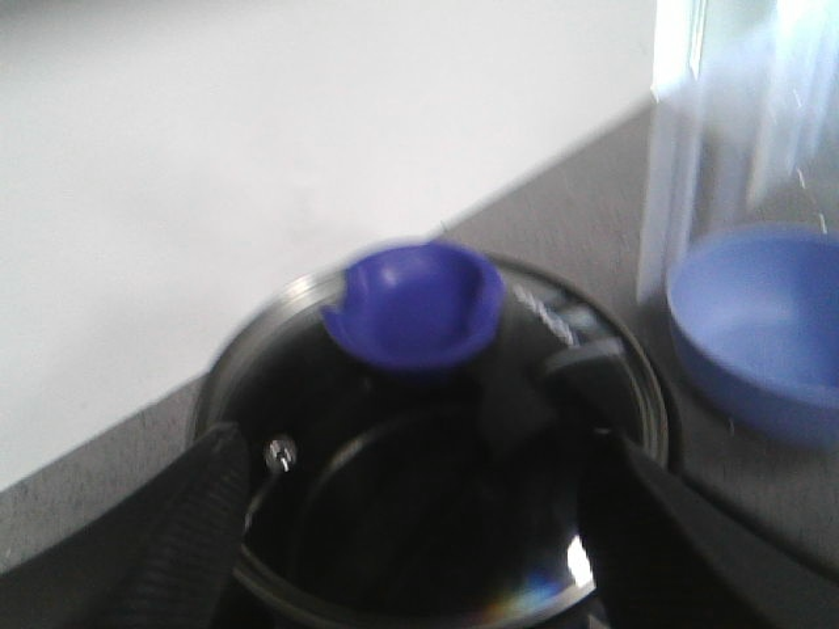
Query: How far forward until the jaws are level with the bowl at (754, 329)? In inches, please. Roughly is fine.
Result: Around 12 in to go.
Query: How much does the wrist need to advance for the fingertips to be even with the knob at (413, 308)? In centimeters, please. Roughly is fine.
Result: Still 10 cm.
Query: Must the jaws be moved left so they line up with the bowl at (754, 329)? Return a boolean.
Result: false
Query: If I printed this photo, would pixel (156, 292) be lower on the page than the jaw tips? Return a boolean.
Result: False.
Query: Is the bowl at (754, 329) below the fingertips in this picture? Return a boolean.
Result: False.
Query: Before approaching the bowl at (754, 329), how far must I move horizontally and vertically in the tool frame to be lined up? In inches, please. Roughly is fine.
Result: Go 9 in right and 4 in down.
